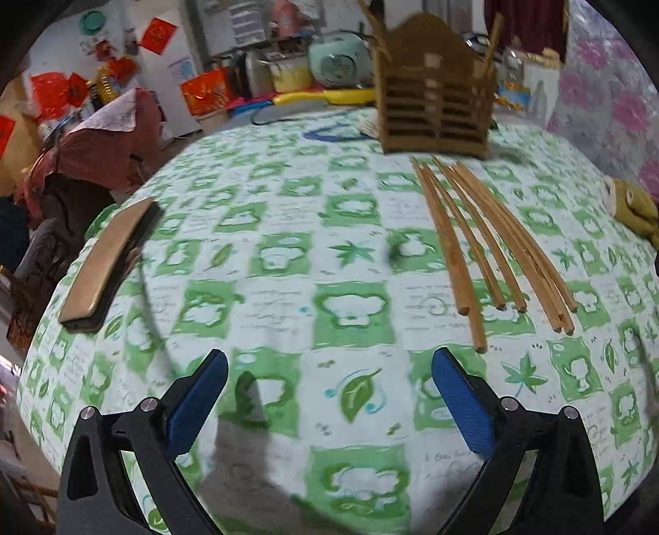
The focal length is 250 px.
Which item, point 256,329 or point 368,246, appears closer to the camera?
point 256,329

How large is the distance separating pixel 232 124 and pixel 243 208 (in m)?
0.522

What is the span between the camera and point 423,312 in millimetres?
134

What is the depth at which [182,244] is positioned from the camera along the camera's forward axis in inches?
7.70

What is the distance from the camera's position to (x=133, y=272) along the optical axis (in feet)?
0.557

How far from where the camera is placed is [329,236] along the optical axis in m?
0.181

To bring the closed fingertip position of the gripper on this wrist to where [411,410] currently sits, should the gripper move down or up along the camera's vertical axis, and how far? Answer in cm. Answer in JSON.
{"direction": "down", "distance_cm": 2.4}

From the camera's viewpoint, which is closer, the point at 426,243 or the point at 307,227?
the point at 426,243

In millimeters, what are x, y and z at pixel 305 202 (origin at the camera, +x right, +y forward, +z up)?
(-22, 213, 68)

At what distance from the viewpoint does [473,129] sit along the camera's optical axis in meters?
0.235

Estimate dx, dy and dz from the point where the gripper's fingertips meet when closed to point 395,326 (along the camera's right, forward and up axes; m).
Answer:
(0.035, 0.000, 0.010)

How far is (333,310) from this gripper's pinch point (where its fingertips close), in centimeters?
2.1

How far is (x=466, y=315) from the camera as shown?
129mm

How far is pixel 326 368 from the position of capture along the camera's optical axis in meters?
0.118

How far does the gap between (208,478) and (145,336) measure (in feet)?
0.293

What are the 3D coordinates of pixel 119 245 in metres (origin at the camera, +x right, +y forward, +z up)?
(-0.203, 0.179, 0.034)

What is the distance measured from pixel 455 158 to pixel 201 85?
193.3cm

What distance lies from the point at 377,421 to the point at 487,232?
159mm

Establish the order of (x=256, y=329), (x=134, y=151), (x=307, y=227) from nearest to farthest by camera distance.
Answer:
(x=256, y=329), (x=307, y=227), (x=134, y=151)

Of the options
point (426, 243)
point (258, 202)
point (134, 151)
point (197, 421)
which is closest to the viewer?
point (197, 421)

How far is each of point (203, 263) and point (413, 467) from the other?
18.7 centimetres

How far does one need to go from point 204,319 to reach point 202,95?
2.002 metres

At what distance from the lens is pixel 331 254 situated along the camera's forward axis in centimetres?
16.9

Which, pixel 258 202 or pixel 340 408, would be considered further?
pixel 258 202

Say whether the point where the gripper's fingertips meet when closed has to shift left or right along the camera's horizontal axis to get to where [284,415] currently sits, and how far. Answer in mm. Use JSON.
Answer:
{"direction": "left", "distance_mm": 21}

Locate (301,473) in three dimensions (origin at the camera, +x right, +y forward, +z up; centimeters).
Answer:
(-1.2, 8.4, -8.2)

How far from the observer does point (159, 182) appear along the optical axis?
32.4 cm
